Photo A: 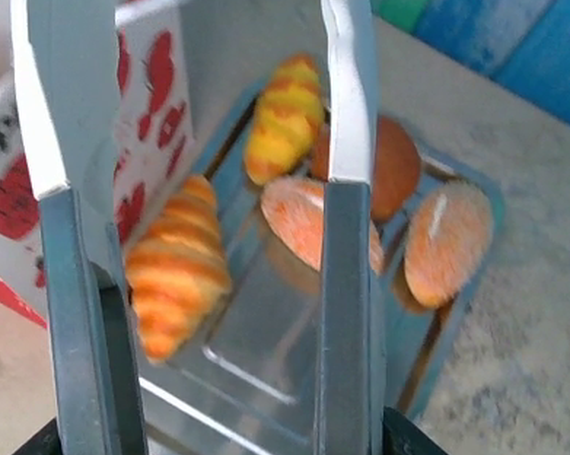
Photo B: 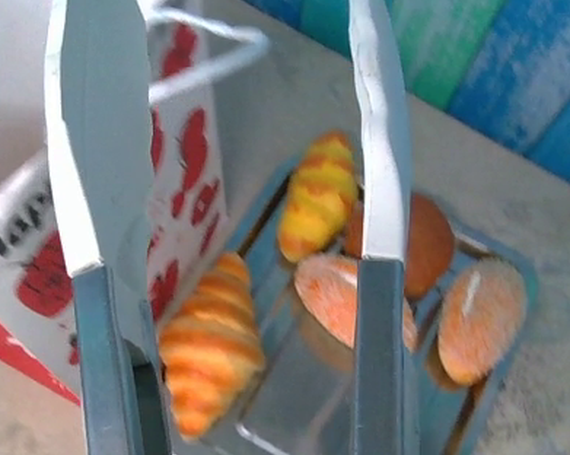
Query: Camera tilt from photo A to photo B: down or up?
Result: up
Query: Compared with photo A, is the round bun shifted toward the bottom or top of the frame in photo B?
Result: bottom
